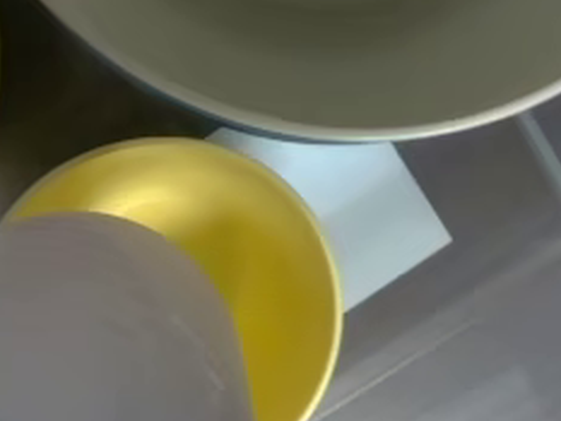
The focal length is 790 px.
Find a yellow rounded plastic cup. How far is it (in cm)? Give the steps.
Position in the image: (198, 193)
Opposite edges: (96, 151), (330, 372)
Size in the image = √((330 - 96)² + (372 - 151)²) = 322 px
Physical size ≈ 6.6 cm
Distance from the camera = focal length · physical size / size in the image = 790 · 6.6 / 322 = 16.2 cm
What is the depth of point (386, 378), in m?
0.26
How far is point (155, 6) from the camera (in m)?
0.19
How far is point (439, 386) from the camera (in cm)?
26.1
